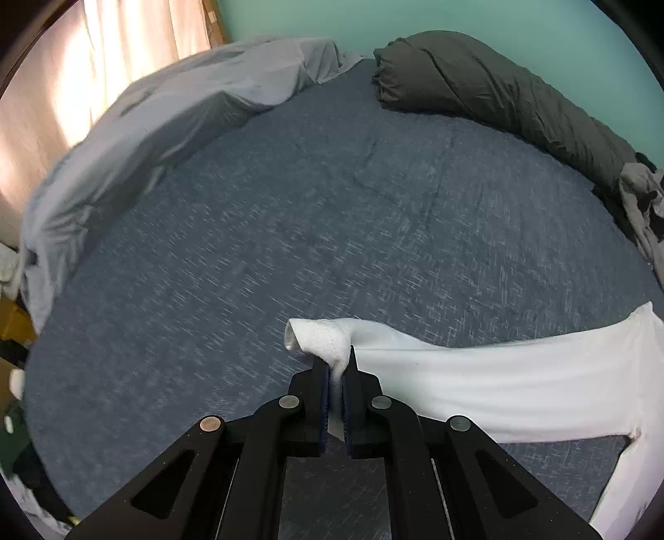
Tell me if the blue bedspread at <289, 207> is nearer to the camera than 18 centimetres.
(a) Yes
(b) No
Answer: (b)
Tell me if point <517, 281> is nearer to the camera than 10 centimetres.
(a) Yes
(b) No
Answer: (b)
Tell me if the pale grey sheet at <145, 136> is nearer to the camera than 50 centimetres.
(a) No
(b) Yes
Answer: (b)
